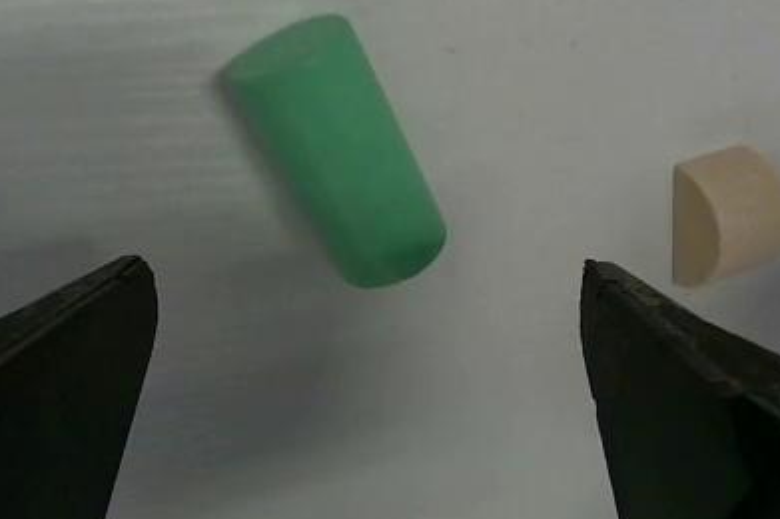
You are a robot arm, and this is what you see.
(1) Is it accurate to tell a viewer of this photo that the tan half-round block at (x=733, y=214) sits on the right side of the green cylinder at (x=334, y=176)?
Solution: yes
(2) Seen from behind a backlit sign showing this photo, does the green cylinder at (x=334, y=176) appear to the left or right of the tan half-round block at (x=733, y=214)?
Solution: right
